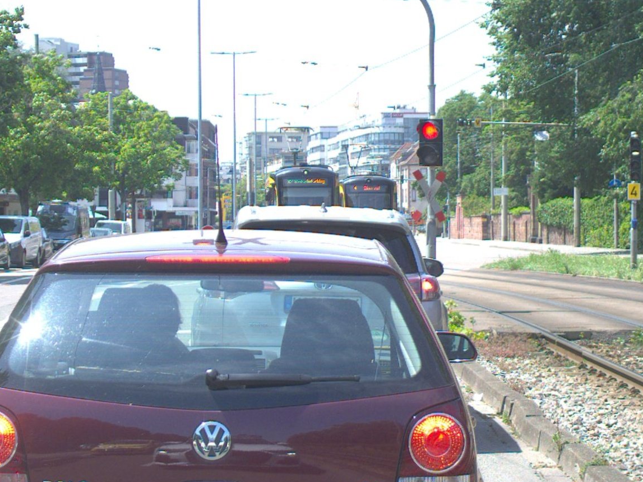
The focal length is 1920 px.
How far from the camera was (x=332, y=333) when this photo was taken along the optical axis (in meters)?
5.64

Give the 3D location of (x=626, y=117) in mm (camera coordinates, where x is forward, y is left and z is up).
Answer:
(68736, -10894, 4358)

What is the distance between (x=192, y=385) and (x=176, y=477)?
0.63 metres

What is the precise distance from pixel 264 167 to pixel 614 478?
57785mm

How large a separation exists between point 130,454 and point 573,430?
25.5ft

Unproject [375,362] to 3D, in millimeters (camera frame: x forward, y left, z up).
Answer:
(5573, -157, -352)

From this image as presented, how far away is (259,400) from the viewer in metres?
5.25

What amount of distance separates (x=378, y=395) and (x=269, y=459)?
0.35 metres

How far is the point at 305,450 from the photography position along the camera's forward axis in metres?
5.24

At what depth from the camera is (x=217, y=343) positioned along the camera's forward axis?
524 cm

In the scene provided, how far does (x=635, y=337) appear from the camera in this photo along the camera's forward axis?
2427 centimetres

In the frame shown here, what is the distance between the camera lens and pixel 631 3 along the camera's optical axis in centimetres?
7170

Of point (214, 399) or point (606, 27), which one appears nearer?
point (214, 399)

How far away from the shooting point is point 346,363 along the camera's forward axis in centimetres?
563

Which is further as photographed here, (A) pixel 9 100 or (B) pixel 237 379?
(A) pixel 9 100

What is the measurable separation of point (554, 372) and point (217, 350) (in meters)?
15.2

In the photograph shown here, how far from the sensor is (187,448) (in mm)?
5117

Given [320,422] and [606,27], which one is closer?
[320,422]

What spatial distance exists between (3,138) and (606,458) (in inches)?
2474

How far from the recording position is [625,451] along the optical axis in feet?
41.6

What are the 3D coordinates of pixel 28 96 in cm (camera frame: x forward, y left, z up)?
(7351, 1123, 552)
